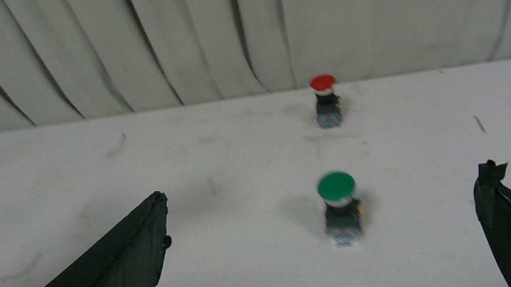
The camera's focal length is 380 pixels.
The width of the green-capped button is 3.6 centimeters.
